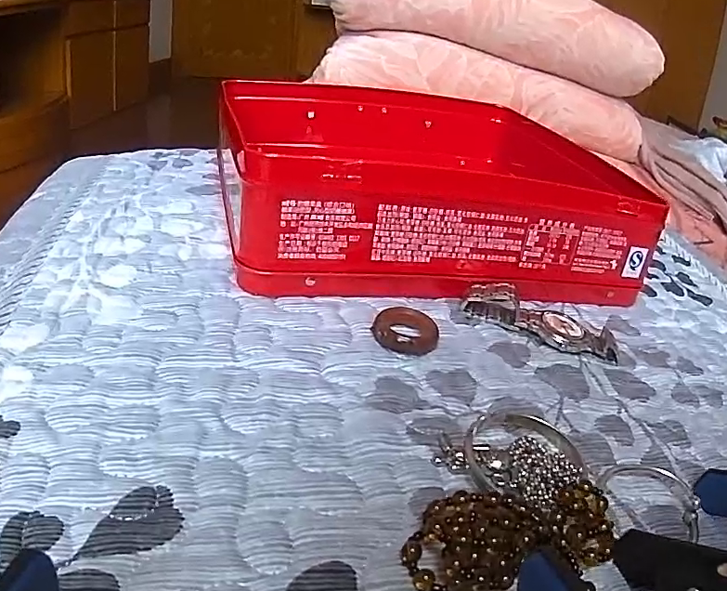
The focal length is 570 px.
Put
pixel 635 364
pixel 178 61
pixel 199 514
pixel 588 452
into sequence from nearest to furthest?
pixel 199 514 → pixel 588 452 → pixel 635 364 → pixel 178 61

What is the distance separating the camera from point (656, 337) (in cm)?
30.9

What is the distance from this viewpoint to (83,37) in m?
2.041

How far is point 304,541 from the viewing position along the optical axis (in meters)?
0.153

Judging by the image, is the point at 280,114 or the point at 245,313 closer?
the point at 245,313

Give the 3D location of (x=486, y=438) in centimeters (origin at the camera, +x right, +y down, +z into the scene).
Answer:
(4.7, 5.2, 20.7)

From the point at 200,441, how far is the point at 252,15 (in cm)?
415.8

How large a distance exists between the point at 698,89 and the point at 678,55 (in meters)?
0.257

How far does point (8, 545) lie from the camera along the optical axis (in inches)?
5.06

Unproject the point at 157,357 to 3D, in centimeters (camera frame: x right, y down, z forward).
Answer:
(-8.2, 2.3, 21.7)

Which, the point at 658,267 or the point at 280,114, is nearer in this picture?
the point at 658,267

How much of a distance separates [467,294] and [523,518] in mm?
145

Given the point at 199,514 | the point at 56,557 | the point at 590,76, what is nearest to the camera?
the point at 56,557

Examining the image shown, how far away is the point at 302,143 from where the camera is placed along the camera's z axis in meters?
0.464

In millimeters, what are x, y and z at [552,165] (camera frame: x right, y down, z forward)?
(150, -106, 430)

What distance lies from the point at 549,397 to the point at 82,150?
7.145 ft

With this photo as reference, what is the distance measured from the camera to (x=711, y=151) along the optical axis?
109.7 centimetres

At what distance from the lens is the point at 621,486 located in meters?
0.196

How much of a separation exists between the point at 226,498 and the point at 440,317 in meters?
0.151

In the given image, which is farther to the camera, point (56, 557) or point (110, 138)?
point (110, 138)

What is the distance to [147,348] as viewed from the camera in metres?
0.221

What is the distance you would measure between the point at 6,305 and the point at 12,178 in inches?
71.02

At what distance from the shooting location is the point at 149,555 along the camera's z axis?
0.139m
